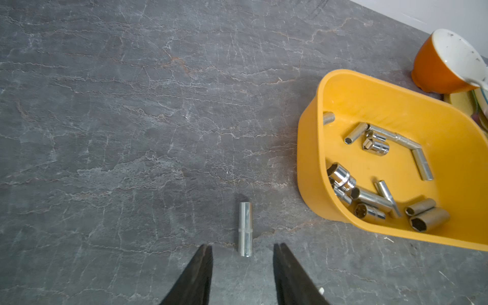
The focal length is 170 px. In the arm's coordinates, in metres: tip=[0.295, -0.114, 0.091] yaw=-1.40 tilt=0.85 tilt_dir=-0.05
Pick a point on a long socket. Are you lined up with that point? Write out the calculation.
Long socket: pixel (245, 227)
Where the gripper would land if lowered straight down: (221, 237)
Gap right in the picture ≈ 0.022 m
Gap up in the picture ≈ 0.009 m
Picture right, in the arm's axes = (cos(yaw), sin(yaw)) = (cos(-1.40), sin(-1.40)) = (0.170, -0.985)
Picture up, in the arm's axes = (-sin(yaw), cos(yaw)) = (0.985, 0.170)
Move = gap right × picture right + gap up × picture up = 0.022 × (0.170, -0.985) + 0.009 × (0.985, 0.170) = (0.013, -0.020) m
Goal = tip + move = (0.295, -0.114) + (0.013, -0.020) = (0.308, -0.134) m
Length of the move = √(0.013² + (-0.020)²) = 0.024 m
Lined up (within 0.02 m)? 0.024 ≥ 0.02, so no
